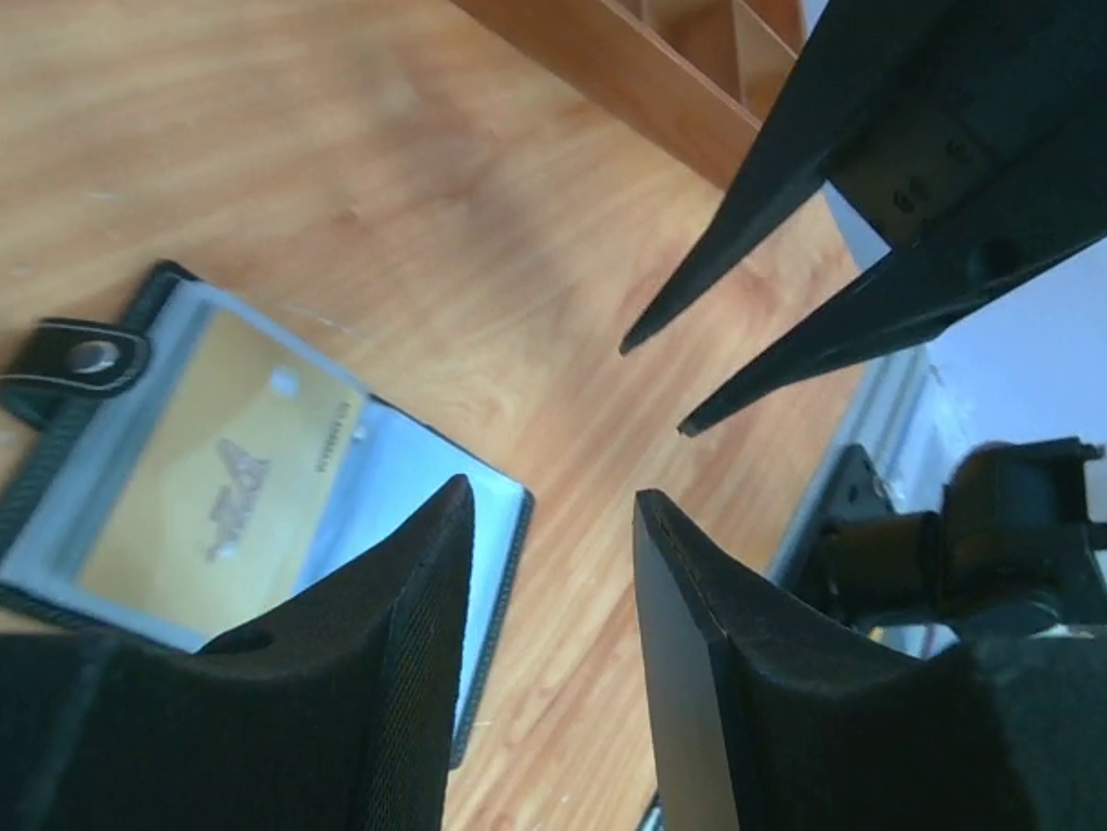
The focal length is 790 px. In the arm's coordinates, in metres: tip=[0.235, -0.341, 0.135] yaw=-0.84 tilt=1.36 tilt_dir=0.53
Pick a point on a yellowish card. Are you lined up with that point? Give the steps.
Yellowish card: at (203, 547)
Going straight down, the gripper lands at: (274, 581)
Offset right in the picture ~ -0.026 m
Offset up in the picture ~ 0.004 m
Picture right, in the arm's axes = (cos(yaw), sin(yaw)) = (cos(-0.84), sin(-0.84)) = (0.667, -0.745)
Picture up, in the arm's axes = (-sin(yaw), cos(yaw)) = (0.745, 0.667)
Move = offset right * picture right + offset up * picture up = -0.026 * (0.667, -0.745) + 0.004 * (0.745, 0.667) = (-0.014, 0.022) m
Goal = tip + move = (0.235, -0.341) + (-0.014, 0.022) = (0.221, -0.319) m
Distance to move = sqrt((-0.014)**2 + 0.022**2) = 0.026 m
Lined up (within 0.02 m)? 0.026 >= 0.02, so no
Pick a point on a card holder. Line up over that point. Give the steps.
Card holder: at (84, 358)
Going straight down, the gripper lands at: (274, 581)
Offset right in the picture ~ -0.070 m
Offset up in the picture ~ 0.036 m
Picture right, in the arm's axes = (cos(yaw), sin(yaw)) = (cos(-0.84), sin(-0.84)) = (0.667, -0.745)
Picture up, in the arm's axes = (-sin(yaw), cos(yaw)) = (0.745, 0.667)
Move = offset right * picture right + offset up * picture up = -0.070 * (0.667, -0.745) + 0.036 * (0.745, 0.667) = (-0.020, 0.076) m
Goal = tip + move = (0.235, -0.341) + (-0.020, 0.076) = (0.215, -0.265) m
Distance to move = sqrt((-0.020)**2 + 0.076**2) = 0.079 m
Lined up already (within 0.02 m)? 0.079 >= 0.02, so no
